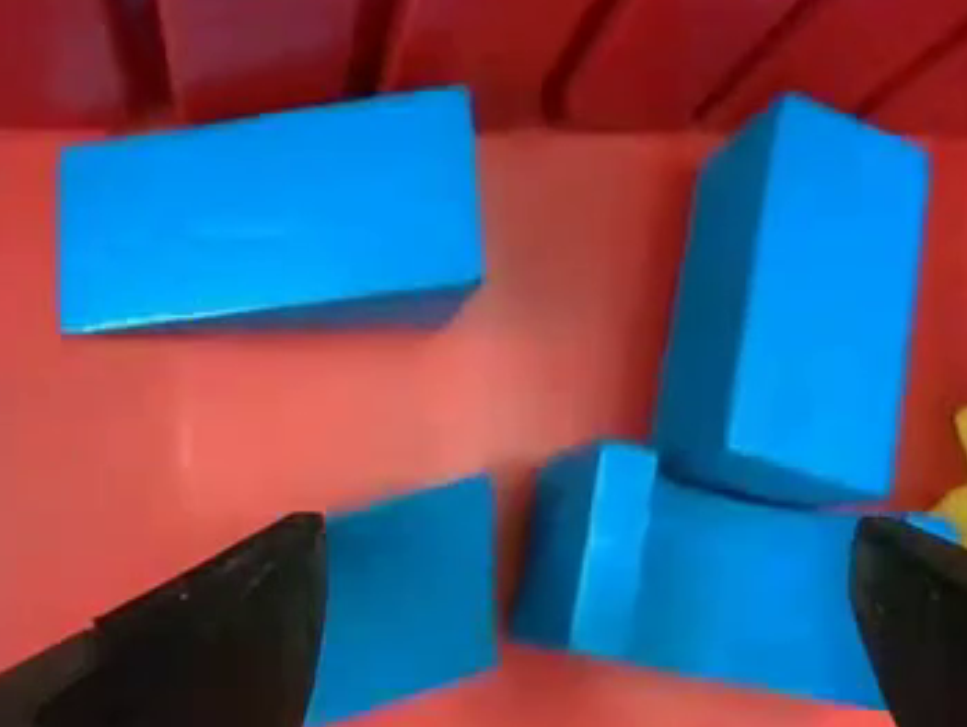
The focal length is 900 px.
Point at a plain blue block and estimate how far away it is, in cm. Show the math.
Pixel: (407, 642)
Endpoints: (398, 497), (402, 696)
Size in the image = sqrt((402 - 398)^2 + (696 - 497)^2) = 199 px
Real size: about 3.0 cm
Distance = focal length * real size / size in the image = 900 * 3.0 / 199 = 13.6 cm
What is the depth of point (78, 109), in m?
0.140
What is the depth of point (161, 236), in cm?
13.7
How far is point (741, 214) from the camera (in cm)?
14.7
